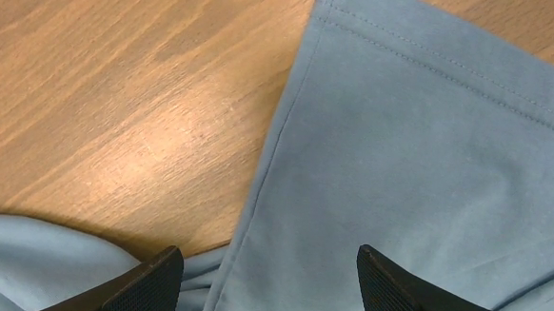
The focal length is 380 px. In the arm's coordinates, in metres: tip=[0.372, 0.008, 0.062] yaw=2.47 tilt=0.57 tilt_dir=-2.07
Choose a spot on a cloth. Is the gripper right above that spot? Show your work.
Cloth: pixel (425, 142)
Spot straight below the gripper: (280, 217)
Gap right in the picture ≈ 0.069 m
Gap up in the picture ≈ 0.038 m
Picture right, in the arm's axes = (cos(yaw), sin(yaw)) = (cos(2.47), sin(2.47)) = (-0.783, 0.622)
Picture up, in the arm's axes = (-sin(yaw), cos(yaw)) = (-0.622, -0.783)
Move = gap right * picture right + gap up * picture up = 0.069 * (-0.783, 0.622) + 0.038 * (-0.622, -0.783) = (-0.078, 0.013) m
New position = tip + move = (0.372, 0.008) + (-0.078, 0.013) = (0.294, 0.021) m
Distance to move = sqrt((-0.078)^2 + 0.013^2) = 0.079 m
Lined up (within 0.02 m)? 0.079 >= 0.02, so no
